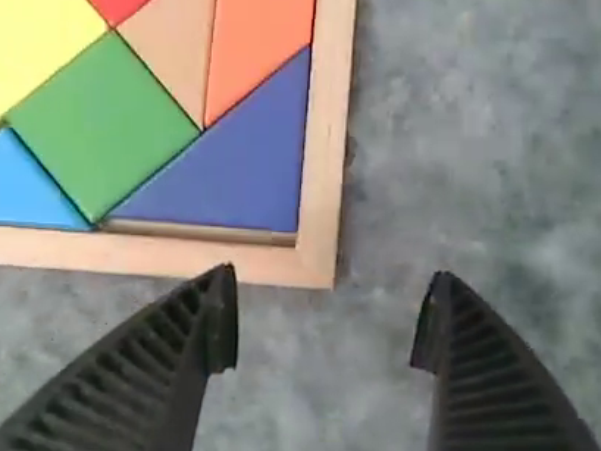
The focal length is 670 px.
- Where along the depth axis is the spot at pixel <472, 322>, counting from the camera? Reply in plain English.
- Around 11.3 cm.
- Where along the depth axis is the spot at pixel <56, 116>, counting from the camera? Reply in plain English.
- Around 16.4 cm.
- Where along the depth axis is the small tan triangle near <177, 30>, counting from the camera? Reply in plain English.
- Around 16.6 cm.
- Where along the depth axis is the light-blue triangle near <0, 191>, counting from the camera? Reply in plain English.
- Around 16.4 cm.
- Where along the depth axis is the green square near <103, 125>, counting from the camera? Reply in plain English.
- Around 16.5 cm.
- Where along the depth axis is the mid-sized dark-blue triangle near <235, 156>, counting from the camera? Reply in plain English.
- Around 16.7 cm.
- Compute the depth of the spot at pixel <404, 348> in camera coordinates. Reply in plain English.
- Somewhere near 17.8 cm.
